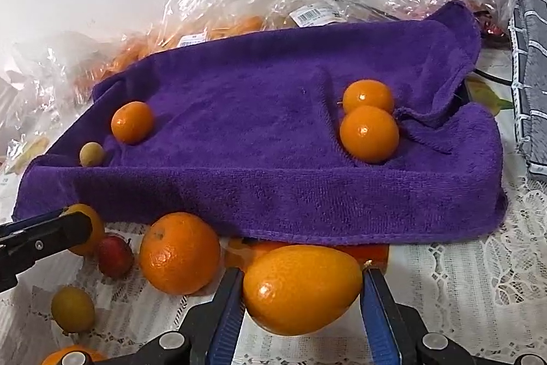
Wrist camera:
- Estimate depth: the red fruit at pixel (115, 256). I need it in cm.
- Roughly 16 centimeters.
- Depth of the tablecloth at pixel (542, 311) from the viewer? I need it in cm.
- I'd say 11 centimeters.
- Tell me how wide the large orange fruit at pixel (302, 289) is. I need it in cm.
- Roughly 4 centimeters.
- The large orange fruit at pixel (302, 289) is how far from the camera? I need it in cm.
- I'd estimate 10 centimeters.
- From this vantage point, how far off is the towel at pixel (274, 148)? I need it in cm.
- Roughly 22 centimeters from the viewpoint.
